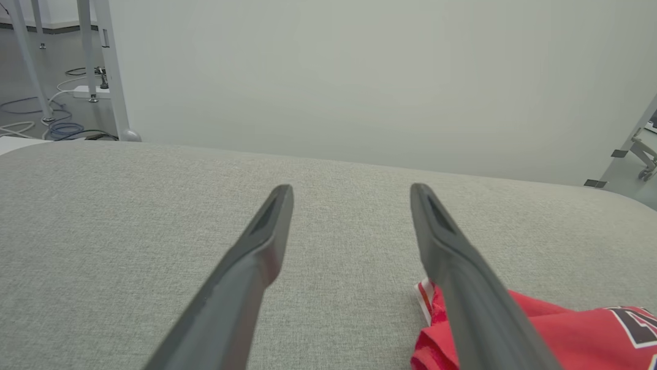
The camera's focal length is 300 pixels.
is the camera less than 40 centimetres away from pixel 359,108
(a) No (b) Yes
a
How far off is pixel 499,99 from whoever took this picture?
(a) 116 centimetres (b) 63 centimetres
b
Tell me how far into the scene pixel 265,151 sits, measured from the camera.
(a) 71 centimetres (b) 143 centimetres (c) 101 centimetres
a
Kindly provide the distance between pixel 499,99 and pixel 265,151.
(a) 26 centimetres (b) 38 centimetres (c) 18 centimetres (d) 54 centimetres
d
Which of the two, pixel 627,304 or pixel 502,67, is further from the camera?
(a) pixel 502,67 (b) pixel 627,304
a
When you look at this photo, can you tell me which of the two, pixel 46,223 or pixel 198,51, is positioned farther away from the camera that took it?
(a) pixel 46,223 (b) pixel 198,51
b
